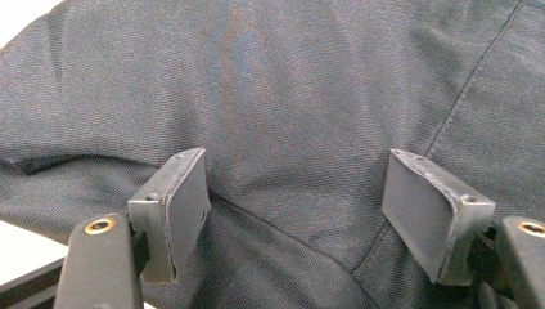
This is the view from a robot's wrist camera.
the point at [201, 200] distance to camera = 4 in
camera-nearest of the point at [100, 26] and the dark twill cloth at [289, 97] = the dark twill cloth at [289, 97]
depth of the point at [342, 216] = 4 in
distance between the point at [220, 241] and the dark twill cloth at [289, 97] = 3 in
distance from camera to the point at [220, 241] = 5 in
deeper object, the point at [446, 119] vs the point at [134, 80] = the point at [134, 80]
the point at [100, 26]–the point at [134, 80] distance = 2 in
